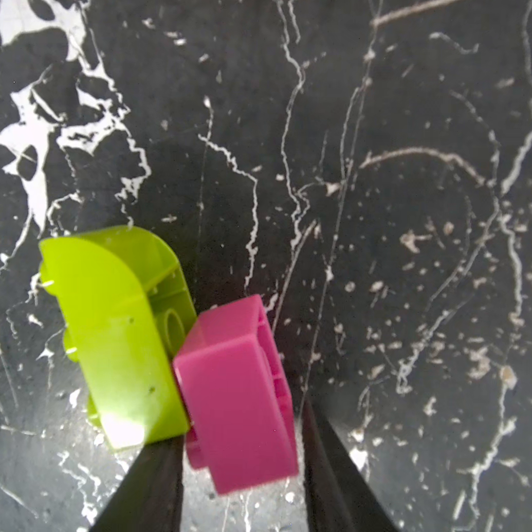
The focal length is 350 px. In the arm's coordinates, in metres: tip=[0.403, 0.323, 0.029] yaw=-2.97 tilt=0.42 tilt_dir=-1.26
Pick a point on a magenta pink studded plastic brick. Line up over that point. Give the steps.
Magenta pink studded plastic brick: pixel (230, 374)
Going straight down, the gripper lands at: (248, 425)
Offset right in the picture ~ -0.003 m
Offset up in the picture ~ 0.024 m
Picture right, in the arm's axes = (cos(yaw), sin(yaw)) = (cos(-2.97), sin(-2.97)) = (-0.985, -0.171)
Picture up, in the arm's axes = (-sin(yaw), cos(yaw)) = (0.171, -0.985)
Move = offset right * picture right + offset up * picture up = -0.003 * (-0.985, -0.171) + 0.024 * (0.171, -0.985) = (0.007, -0.023) m
Target = tip + move = (0.403, 0.323) + (0.007, -0.023) = (0.410, 0.300) m
Distance to move = sqrt(0.007**2 + (-0.023)**2) = 0.024 m
Lined up before moving (within 0.02 m)? 0.024 >= 0.02, so no
